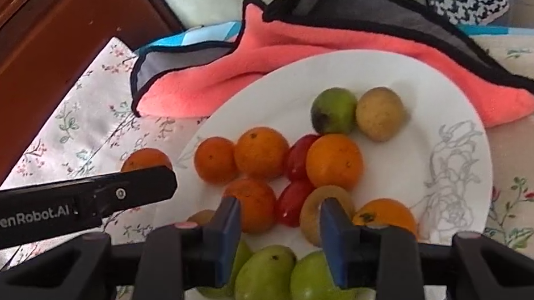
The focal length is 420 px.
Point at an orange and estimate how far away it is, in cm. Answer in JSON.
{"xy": [333, 157], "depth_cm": 21.3}
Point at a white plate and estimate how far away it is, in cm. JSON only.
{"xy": [434, 167], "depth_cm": 20.2}
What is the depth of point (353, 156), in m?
0.214
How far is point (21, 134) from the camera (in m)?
0.389
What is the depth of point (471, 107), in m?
0.205
